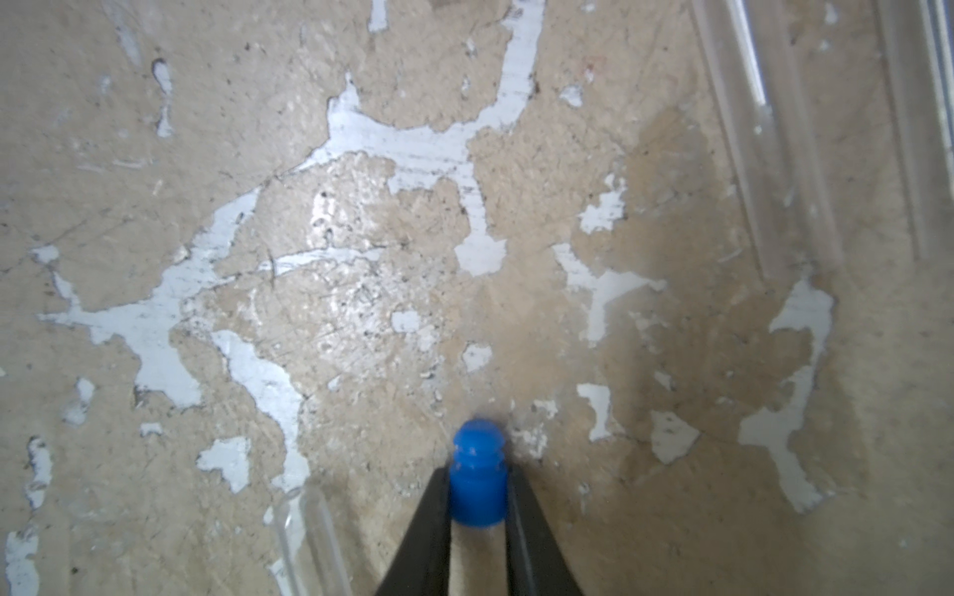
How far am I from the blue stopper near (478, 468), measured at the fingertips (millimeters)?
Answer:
roughly 14 millimeters
